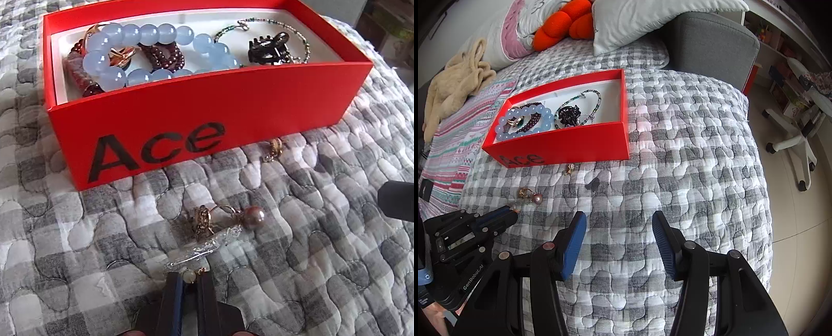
[request] Do you think the small gold earring @ x=191, y=274 or pixel x=339, y=81 is closer to the camera? Reply in plain English.
[reply] The closer one is the small gold earring @ x=191, y=274.
[request] need distance pixel x=117, y=221 to the small gold earring @ x=191, y=274
Reply in plain English.
[reply] 4.3 cm
[request] Pixel x=42, y=245 is how far from the camera? Reply in plain English.
[reply] The depth is 11.6 cm.
[request] Estimate depth: pixel x=117, y=221. Reply in plain English.
[reply] About 13.1 cm from the camera.
[request] am i right that pixel x=10, y=2 is further from camera than pixel x=166, y=94
Yes or no?
[reply] Yes.
[request] How far back from the lens is pixel x=211, y=246? Reply in plain English.
[reply] Looks like 12.9 cm.
[request] What is the distance between the camera and pixel x=275, y=256? Reply in plain English.
[reply] Approximately 13.2 cm.
[request] I want to know how far pixel x=166, y=94 is from pixel x=10, y=2. Reply in plain English.
[reply] They're about 38.2 cm apart.
